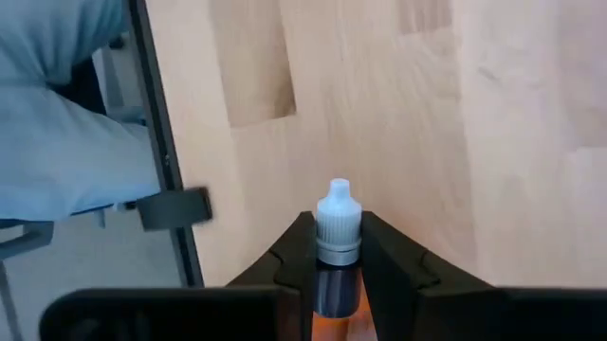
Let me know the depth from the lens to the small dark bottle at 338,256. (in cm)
about 9.8 cm

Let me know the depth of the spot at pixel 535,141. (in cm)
about 16.2 cm

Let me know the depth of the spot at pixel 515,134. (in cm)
about 16.3 cm

